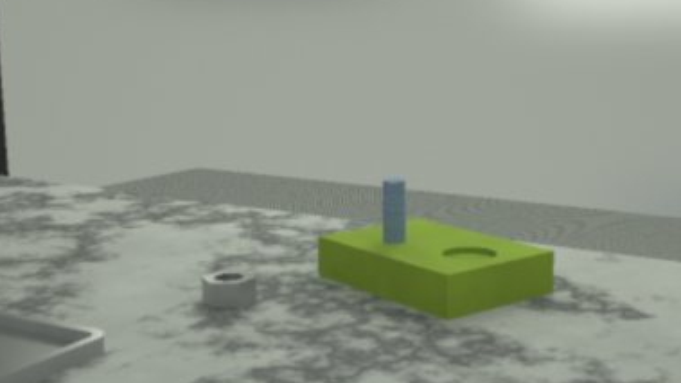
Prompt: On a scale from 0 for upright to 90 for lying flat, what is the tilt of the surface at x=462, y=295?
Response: 0°

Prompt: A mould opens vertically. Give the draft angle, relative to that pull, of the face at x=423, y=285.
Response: 0°

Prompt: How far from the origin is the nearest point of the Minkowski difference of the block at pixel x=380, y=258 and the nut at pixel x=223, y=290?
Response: 67mm

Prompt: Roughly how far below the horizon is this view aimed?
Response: 10°

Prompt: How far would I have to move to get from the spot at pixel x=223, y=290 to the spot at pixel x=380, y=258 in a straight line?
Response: 107mm

